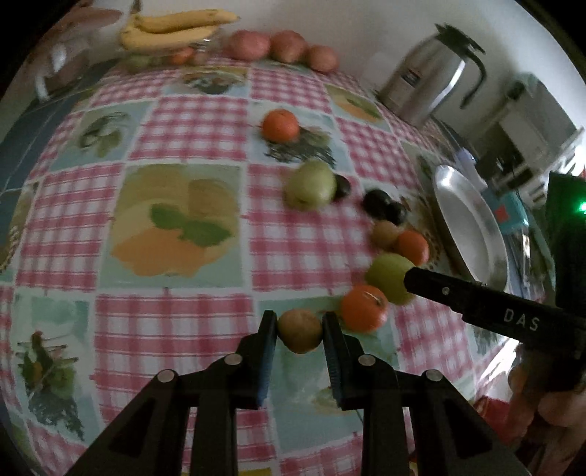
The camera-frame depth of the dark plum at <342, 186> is 0.200m.
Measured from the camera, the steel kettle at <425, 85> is 0.290m away.
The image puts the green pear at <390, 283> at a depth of 0.167m.
